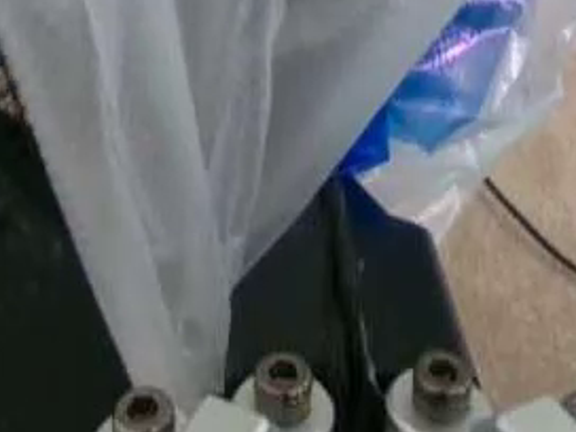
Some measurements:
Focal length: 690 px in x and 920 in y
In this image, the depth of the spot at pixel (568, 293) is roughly 25.6 inches.
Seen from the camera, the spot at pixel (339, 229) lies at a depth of 4.9 inches.
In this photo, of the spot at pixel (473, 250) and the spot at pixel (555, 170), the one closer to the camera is the spot at pixel (473, 250).
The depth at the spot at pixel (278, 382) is 3.8 inches.
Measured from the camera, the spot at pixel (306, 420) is 3.7 inches away.
